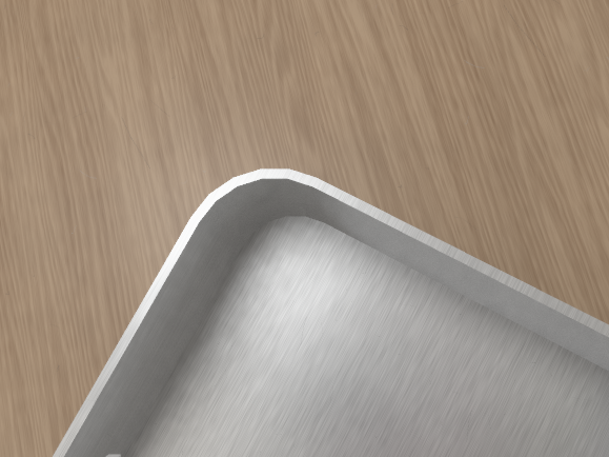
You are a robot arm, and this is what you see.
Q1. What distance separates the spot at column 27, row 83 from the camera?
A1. 30.5 cm.

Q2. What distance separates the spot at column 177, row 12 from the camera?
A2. 30.4 cm.

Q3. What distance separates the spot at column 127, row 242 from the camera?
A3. 27.9 cm.

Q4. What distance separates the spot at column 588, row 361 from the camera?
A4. 24.0 cm.

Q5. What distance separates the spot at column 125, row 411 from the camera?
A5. 22.2 cm.

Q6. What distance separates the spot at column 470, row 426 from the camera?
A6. 24.0 cm.

